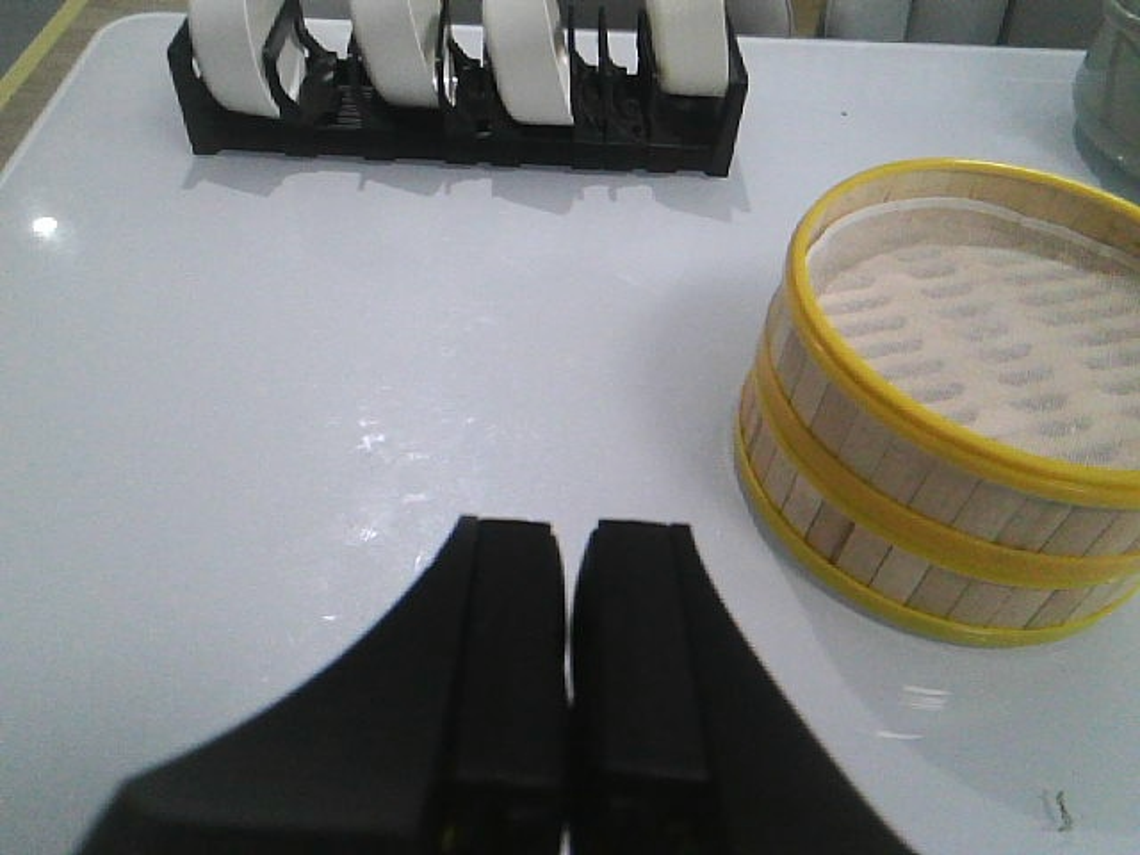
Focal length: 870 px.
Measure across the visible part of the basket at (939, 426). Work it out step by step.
Actual size ≈ 24.5 cm
Edges: (938, 161), (938, 636)
Size in the image = 636 - 161 = 475 px
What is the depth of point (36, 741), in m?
0.362
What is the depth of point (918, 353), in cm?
42.2
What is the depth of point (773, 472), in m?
0.436
